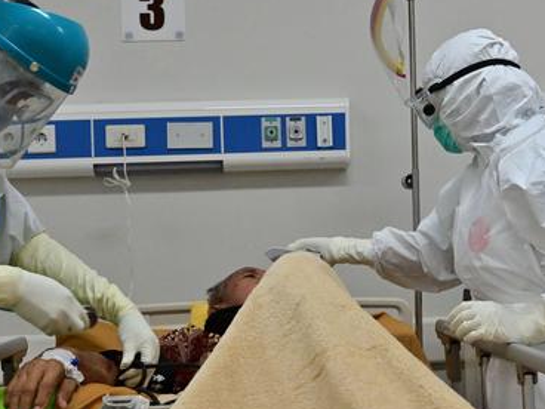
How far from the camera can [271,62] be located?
2610mm

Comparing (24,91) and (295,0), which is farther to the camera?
(295,0)

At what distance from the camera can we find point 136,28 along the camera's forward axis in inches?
100

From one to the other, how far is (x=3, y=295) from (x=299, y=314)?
673 millimetres

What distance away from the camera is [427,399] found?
0.98 metres

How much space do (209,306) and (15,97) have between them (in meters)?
0.89

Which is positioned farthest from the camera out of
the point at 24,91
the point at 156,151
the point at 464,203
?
the point at 156,151

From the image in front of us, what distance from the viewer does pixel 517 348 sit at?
1533mm

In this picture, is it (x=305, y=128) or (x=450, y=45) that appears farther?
(x=305, y=128)

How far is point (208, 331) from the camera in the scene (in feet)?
6.44

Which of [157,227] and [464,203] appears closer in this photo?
[464,203]

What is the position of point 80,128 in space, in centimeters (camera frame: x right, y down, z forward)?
(-59, -24, 247)

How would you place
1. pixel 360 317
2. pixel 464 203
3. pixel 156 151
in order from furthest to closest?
pixel 156 151, pixel 464 203, pixel 360 317

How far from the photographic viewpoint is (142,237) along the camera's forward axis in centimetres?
255

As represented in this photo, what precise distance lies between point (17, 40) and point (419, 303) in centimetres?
141

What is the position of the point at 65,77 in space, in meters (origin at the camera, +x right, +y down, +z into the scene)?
(-0.39, -0.24, 1.51)

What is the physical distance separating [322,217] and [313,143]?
9.5 inches

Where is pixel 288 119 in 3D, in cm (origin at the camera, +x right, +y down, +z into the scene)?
(5, -27, 255)

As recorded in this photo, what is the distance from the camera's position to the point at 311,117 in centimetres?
256

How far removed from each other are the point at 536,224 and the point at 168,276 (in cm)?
125

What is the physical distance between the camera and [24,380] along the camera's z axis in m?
1.32

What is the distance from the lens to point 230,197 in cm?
258

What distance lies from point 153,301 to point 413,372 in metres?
1.64
